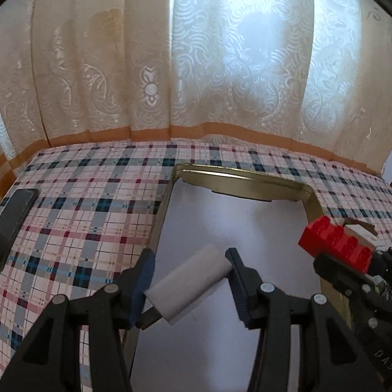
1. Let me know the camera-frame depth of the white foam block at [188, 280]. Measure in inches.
~3.4 in
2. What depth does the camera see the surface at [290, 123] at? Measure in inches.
~14.0 in
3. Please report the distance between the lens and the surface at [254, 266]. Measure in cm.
~18.5 cm
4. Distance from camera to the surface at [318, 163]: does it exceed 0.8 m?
no
